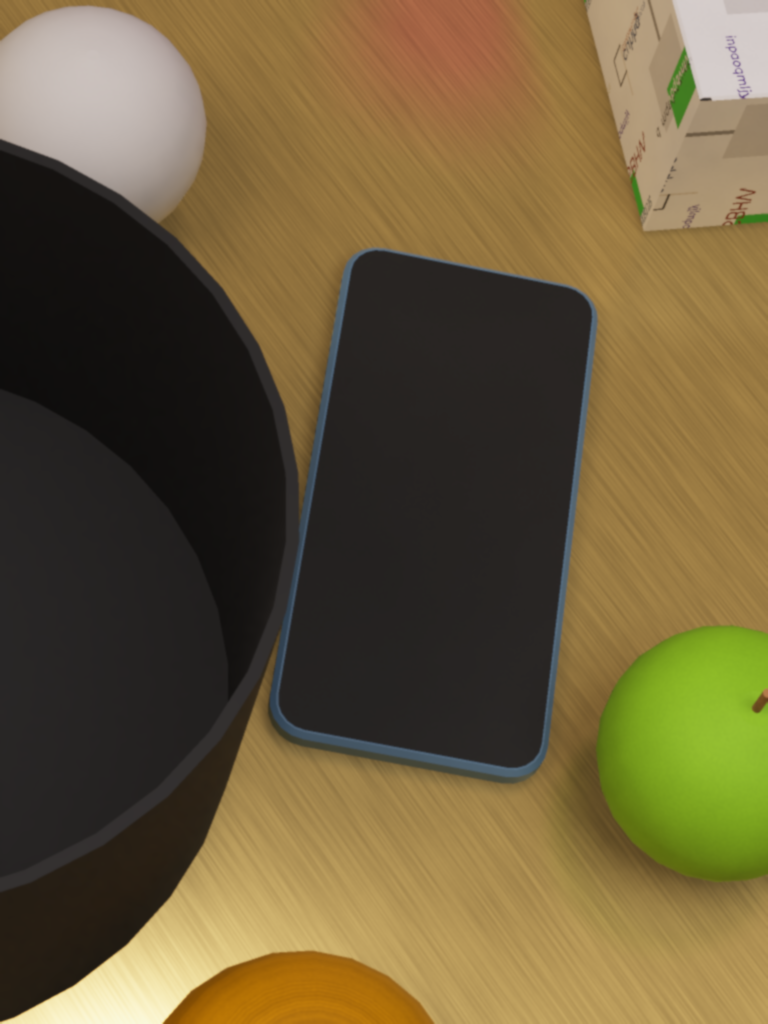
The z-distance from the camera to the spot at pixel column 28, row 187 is 24.7 inches.
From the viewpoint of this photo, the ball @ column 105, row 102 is 27.1 inches away.
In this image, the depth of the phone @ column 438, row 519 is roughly 28.0 inches.
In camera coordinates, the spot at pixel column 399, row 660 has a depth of 27.2 inches.
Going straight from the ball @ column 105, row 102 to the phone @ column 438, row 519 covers 5.7 inches.
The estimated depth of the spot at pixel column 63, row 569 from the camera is 27.2 inches.
